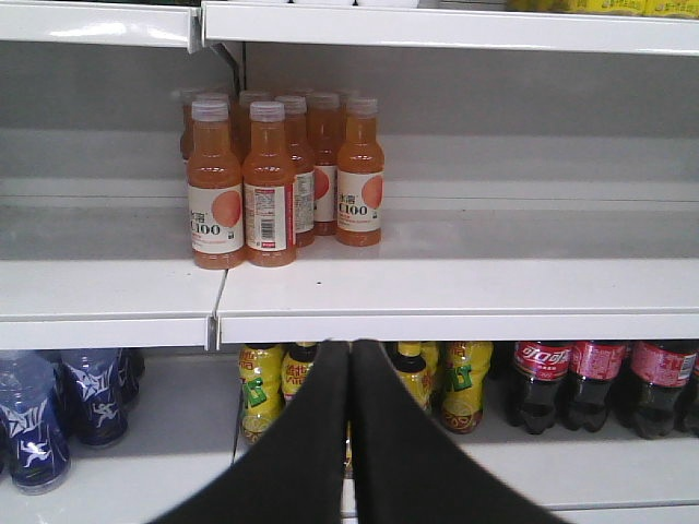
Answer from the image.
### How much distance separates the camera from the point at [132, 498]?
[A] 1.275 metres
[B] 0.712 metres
B

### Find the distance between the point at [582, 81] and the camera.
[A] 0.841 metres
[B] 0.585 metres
A

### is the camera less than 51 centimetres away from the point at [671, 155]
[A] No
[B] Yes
A

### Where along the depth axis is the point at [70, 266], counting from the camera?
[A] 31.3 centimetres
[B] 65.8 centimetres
B

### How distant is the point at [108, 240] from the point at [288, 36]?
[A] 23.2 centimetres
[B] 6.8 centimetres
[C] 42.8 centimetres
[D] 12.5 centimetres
C

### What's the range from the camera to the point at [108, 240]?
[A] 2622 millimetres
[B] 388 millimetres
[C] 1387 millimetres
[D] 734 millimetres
D

